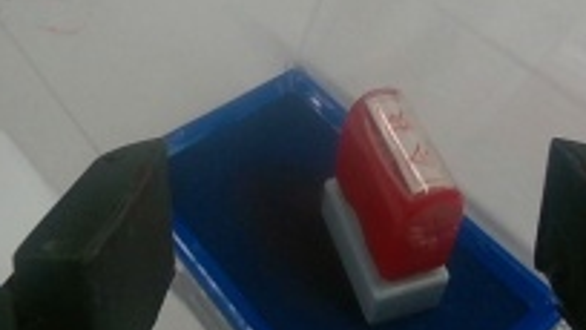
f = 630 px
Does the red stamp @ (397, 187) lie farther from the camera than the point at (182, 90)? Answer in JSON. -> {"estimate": false}
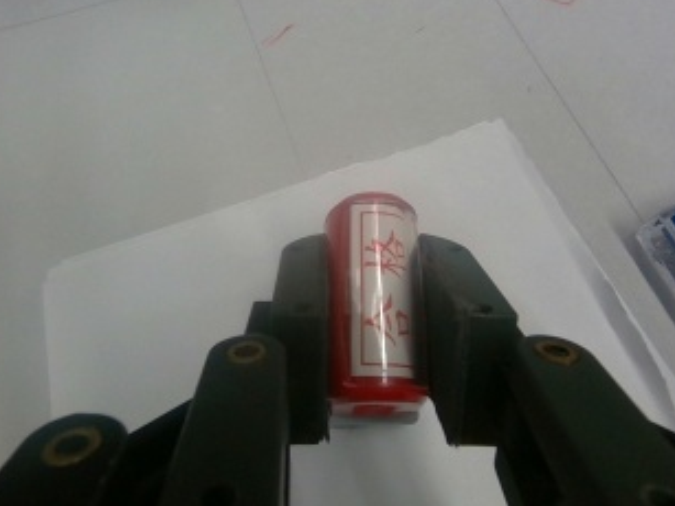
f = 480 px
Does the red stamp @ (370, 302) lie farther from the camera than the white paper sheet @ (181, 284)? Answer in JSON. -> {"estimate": false}
